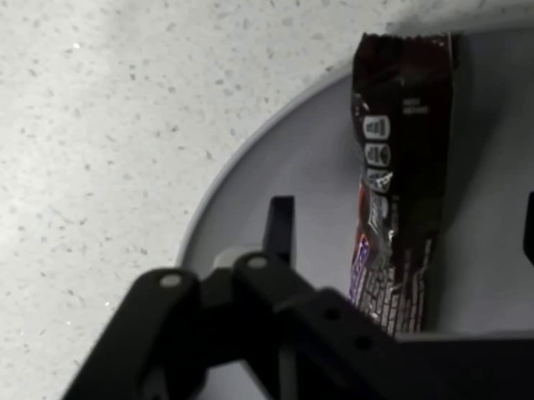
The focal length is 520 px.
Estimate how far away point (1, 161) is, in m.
0.205
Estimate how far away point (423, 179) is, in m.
0.161
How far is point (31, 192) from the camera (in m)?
0.209
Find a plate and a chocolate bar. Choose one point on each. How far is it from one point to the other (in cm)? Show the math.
Plate: pixel (497, 290), depth ≈ 21.1 cm
Chocolate bar: pixel (403, 189), depth ≈ 16.1 cm
Difference in the image plane ≈ 6.3 cm
Depth difference = 21.1 - 16.1 = 5.0 cm
Total distance = sqrt(difference in the image plane^2 + depth difference^2) = sqrt(6.3^2 + 5.0^2) = 8.0 cm
